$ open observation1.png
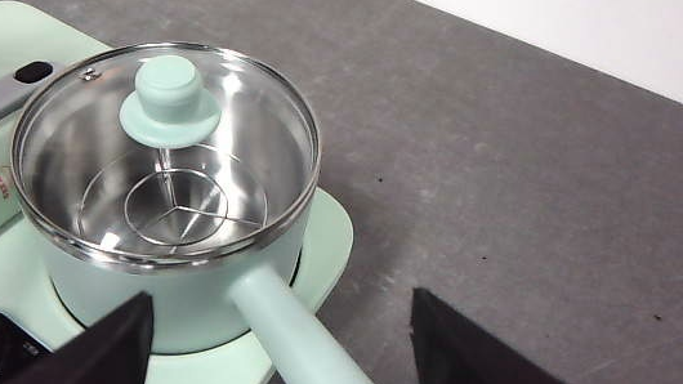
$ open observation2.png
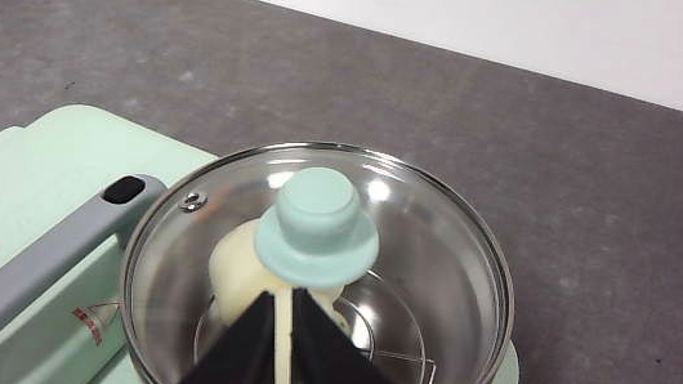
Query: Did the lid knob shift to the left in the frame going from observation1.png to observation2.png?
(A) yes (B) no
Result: (B)
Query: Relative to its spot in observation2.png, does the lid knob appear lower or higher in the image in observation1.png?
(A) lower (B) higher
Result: (B)
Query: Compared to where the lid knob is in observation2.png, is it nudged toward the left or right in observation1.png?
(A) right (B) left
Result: (B)
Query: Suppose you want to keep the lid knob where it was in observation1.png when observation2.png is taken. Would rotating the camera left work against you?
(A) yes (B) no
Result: (A)
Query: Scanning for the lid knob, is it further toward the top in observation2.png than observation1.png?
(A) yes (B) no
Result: (B)
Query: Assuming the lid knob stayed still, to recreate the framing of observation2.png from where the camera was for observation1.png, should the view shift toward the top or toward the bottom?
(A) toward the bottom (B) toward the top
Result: (B)
